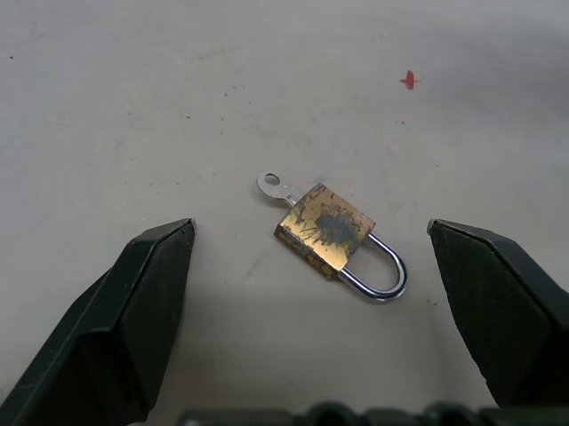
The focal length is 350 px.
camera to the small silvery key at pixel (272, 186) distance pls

around 11.7 cm

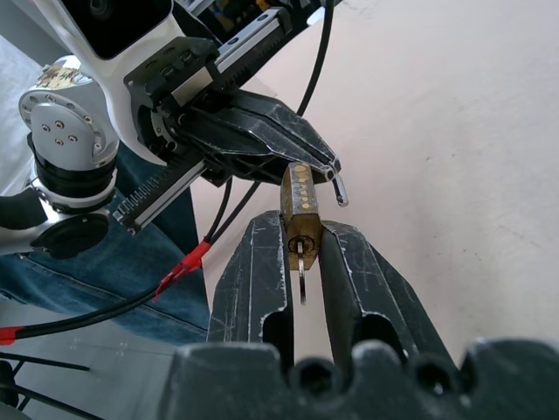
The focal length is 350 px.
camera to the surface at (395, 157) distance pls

around 27.5 cm

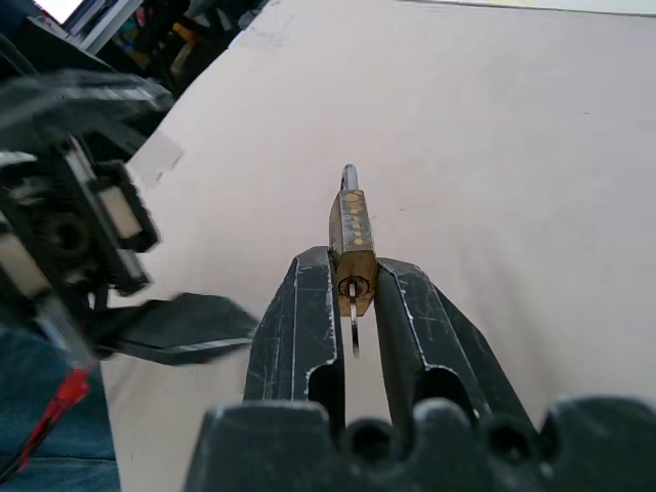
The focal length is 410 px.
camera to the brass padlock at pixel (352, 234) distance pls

around 9.4 cm

